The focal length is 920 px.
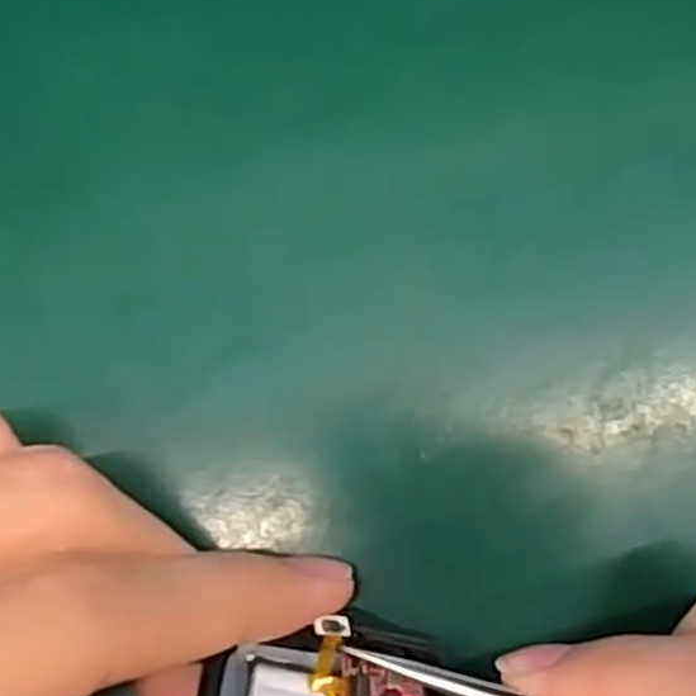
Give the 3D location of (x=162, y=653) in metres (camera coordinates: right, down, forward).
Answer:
(-0.025, 0.042, 0.125)

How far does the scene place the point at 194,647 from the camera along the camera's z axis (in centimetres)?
13.0

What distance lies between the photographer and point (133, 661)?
12.2cm

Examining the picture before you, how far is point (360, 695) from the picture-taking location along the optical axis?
15.0 centimetres

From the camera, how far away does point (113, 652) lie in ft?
0.392

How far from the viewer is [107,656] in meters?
0.119

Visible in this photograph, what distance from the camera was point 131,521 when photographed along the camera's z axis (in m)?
0.143

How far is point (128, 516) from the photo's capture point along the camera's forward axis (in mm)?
144

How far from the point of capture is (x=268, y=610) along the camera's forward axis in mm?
139

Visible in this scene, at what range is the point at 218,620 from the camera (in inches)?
5.23
